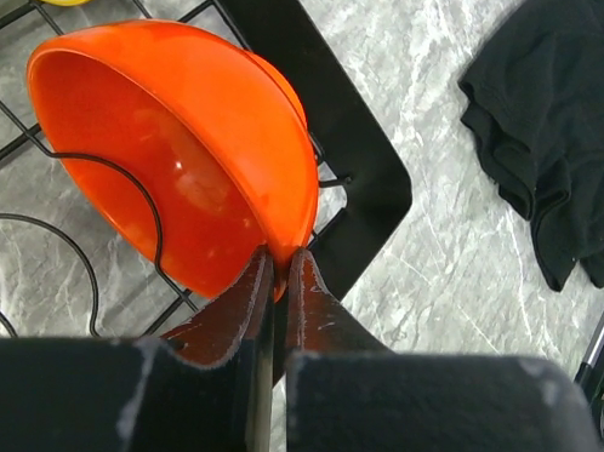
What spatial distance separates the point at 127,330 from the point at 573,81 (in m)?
0.398

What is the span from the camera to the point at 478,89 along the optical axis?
13.45 inches

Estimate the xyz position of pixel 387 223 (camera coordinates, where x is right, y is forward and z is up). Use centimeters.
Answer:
(4.1, 22.8, 0.1)

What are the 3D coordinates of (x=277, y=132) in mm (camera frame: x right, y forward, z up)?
(-7, 136, 27)

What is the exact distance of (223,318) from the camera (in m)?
0.090

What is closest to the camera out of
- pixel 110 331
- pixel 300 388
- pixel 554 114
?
pixel 300 388

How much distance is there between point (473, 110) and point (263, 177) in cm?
26.8

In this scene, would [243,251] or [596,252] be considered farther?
[596,252]

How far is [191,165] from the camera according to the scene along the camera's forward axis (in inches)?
7.79

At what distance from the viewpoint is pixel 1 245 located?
196 millimetres

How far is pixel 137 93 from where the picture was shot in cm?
17.9

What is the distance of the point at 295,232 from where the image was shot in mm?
139

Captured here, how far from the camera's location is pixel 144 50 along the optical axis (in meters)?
0.122

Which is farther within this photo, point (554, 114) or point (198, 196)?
point (554, 114)

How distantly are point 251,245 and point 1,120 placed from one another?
0.117 m

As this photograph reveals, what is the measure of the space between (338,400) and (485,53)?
0.377 metres

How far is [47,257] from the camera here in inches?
8.07

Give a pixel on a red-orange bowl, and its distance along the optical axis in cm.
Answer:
(175, 152), 19.6 cm
